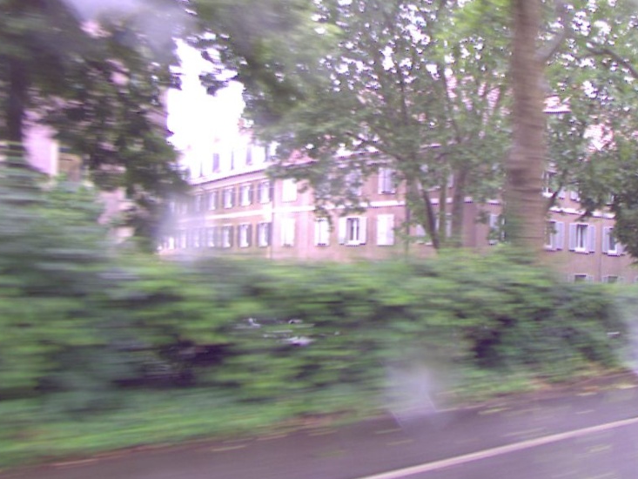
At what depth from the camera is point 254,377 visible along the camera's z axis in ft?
23.1

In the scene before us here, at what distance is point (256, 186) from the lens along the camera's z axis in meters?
64.2

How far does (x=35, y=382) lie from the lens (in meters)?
6.47

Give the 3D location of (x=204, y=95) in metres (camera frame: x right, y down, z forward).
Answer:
(-2.22, -2.76, 17.72)

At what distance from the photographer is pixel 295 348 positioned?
7445 mm

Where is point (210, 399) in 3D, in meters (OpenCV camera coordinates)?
(-0.83, 1.21, 6.84)

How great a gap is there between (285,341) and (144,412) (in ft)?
6.40

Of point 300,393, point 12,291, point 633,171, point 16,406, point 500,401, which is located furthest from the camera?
point 633,171

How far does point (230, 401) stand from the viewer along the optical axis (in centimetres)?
693

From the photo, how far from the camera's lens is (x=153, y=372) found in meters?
7.53

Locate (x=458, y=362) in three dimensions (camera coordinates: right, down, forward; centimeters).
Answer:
(147, 124, 890)

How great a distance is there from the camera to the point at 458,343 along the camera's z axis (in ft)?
33.5

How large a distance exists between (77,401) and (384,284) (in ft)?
9.01

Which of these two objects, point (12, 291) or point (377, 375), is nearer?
point (12, 291)

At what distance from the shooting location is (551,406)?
7.84 meters

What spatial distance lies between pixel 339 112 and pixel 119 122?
12.0m

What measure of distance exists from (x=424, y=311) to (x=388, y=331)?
0.52 metres

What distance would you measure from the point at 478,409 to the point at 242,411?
2.31 metres

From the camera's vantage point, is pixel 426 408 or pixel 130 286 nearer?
pixel 130 286

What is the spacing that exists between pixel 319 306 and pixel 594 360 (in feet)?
14.3

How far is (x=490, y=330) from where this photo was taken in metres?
9.81

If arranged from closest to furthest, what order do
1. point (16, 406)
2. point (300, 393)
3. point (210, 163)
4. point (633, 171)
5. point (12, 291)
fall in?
point (16, 406), point (12, 291), point (300, 393), point (633, 171), point (210, 163)

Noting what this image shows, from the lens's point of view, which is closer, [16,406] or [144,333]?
[16,406]
